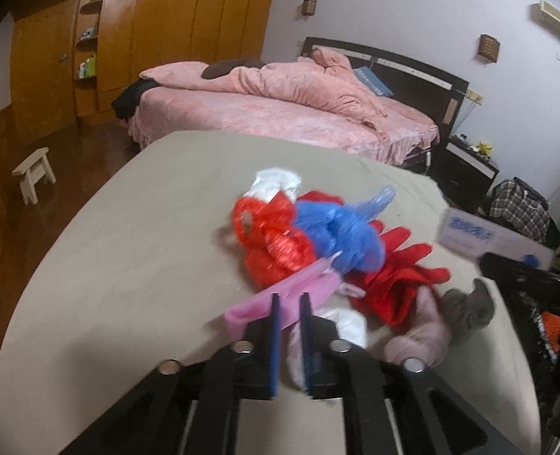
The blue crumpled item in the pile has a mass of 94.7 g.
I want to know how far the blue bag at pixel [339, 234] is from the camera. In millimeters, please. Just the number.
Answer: 198
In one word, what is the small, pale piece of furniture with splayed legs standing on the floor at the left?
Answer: Stool
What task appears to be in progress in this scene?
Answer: A gripper appears to be handling or sorting a pile of soft, crumpled items of various colours.
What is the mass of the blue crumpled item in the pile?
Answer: 94.7 g
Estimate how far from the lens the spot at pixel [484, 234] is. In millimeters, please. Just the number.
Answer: 132
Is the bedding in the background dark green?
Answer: No, it is pink.
